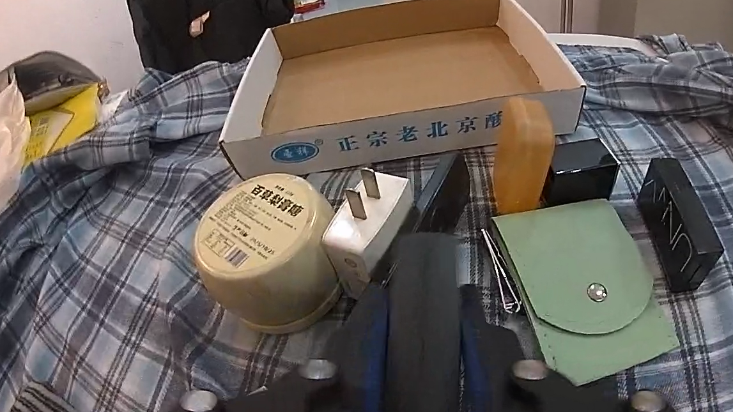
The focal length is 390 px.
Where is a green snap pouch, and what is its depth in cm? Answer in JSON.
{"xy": [585, 279], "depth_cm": 16.9}
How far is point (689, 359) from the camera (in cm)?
13.8
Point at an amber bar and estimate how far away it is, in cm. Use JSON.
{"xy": [524, 158], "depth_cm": 18.2}
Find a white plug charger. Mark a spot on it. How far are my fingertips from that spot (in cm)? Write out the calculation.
Where the fingertips would meet: pixel (420, 302), depth ≈ 12.9 cm
White plug charger: pixel (365, 228), depth ≈ 15.8 cm
Ahead = object depth - fingertip depth = 15.8 - 12.9 = 2.9 cm
Right of the fingertips ≈ -2.2 cm
Down from the fingertips ≈ -2.3 cm
Total distance = √(ahead² + right² + down²) = √(2.9² + (-2.2)² + (-2.3)²) = 4.3 cm
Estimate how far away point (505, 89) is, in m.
0.302
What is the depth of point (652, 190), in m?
0.191
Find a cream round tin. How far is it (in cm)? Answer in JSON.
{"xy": [266, 247], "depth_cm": 15.6}
